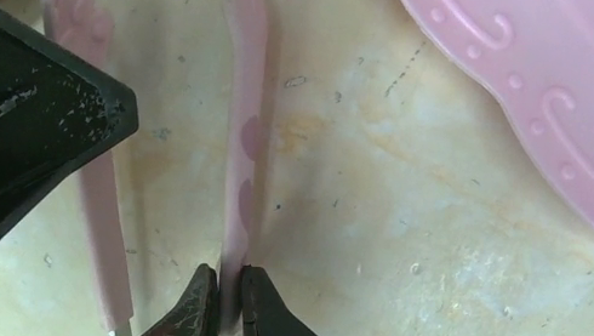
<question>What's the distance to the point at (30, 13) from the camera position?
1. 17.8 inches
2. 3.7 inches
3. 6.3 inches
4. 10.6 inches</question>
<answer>3</answer>
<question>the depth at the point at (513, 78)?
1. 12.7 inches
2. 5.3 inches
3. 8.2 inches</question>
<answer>2</answer>
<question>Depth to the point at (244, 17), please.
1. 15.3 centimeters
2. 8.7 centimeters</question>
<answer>1</answer>
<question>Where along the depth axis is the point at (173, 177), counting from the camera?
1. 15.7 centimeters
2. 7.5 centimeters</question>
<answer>1</answer>
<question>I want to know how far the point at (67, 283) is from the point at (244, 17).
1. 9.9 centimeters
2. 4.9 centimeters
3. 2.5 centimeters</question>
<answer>1</answer>
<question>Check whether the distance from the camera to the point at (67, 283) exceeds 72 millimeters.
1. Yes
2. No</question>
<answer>1</answer>
